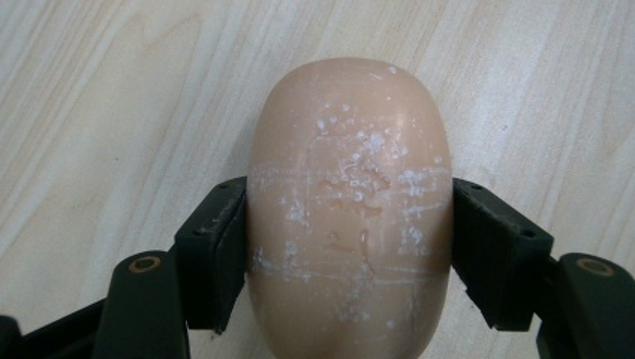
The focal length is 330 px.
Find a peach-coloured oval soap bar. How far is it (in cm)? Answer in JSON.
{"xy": [349, 177], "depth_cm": 7.4}
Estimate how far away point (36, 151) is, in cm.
12.4
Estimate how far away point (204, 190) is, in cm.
12.3
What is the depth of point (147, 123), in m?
0.125
